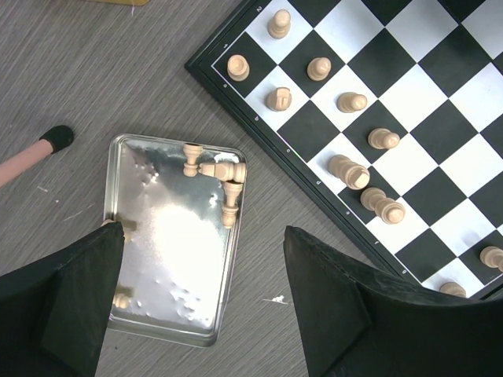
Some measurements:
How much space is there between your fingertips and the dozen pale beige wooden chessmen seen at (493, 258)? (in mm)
255 mm from the fingertips.
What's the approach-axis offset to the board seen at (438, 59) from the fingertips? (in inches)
Still 5.8 in.
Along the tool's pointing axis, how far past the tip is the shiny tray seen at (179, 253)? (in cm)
Around 7.8 cm forward.
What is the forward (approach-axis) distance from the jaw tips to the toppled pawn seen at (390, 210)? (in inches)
2.0 in forward.
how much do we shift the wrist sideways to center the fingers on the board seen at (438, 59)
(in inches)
From here, 6.7 in right.
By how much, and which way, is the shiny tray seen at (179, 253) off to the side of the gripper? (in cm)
Roughly 2.3 cm left for the shiny tray seen at (179, 253).
